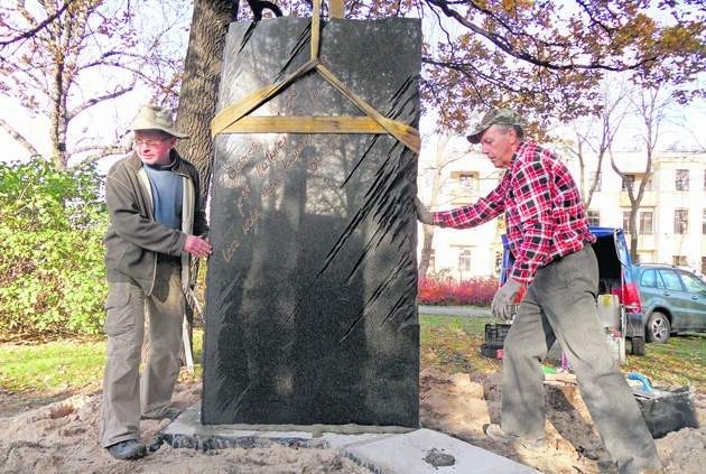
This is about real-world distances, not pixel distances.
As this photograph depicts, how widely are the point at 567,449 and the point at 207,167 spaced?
424cm

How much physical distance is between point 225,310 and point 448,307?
1616cm

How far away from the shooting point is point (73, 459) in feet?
9.12

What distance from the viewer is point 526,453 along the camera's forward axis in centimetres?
308

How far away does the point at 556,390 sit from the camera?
4.06 m

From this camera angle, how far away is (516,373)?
3.34 meters

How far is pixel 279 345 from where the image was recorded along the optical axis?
3064 millimetres

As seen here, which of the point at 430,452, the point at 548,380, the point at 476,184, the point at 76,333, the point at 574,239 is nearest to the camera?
the point at 430,452

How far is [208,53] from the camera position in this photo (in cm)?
576

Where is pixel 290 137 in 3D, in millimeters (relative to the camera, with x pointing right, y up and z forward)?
(-351, 562, 3125)

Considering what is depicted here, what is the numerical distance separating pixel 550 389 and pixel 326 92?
2689 mm

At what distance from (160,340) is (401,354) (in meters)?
1.48

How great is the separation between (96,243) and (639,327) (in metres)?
8.09

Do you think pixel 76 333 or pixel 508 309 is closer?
pixel 508 309

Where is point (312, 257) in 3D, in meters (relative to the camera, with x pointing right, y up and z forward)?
(-0.23, -0.11, 3.09)

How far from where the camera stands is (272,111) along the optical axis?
123 inches

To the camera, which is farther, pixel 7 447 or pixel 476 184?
pixel 476 184

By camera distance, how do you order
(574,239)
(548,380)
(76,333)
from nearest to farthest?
(574,239) < (548,380) < (76,333)

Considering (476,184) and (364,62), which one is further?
(476,184)

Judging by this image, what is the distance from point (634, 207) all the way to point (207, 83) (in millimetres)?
23212

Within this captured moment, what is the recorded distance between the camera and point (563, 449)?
127 inches

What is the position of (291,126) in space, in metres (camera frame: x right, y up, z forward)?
(-0.34, 0.62, 3.10)

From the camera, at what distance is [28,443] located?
9.89 feet
